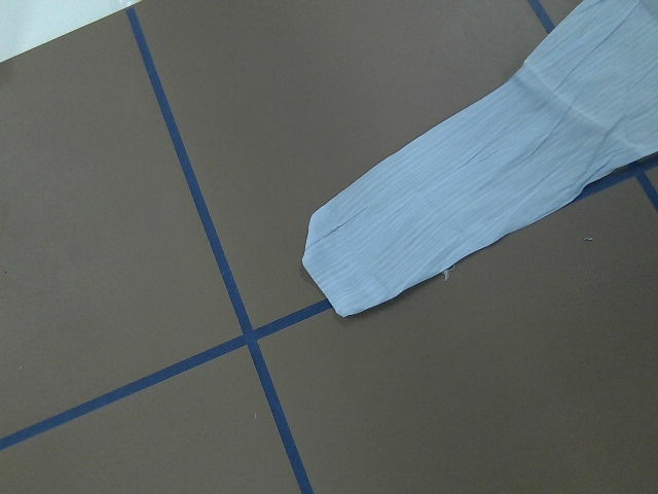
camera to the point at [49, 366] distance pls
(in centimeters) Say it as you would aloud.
forty-six centimetres
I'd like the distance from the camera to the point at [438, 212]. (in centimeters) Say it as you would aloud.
forty-six centimetres
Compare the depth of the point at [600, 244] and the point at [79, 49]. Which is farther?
the point at [79, 49]
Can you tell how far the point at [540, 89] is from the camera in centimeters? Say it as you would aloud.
forty-eight centimetres
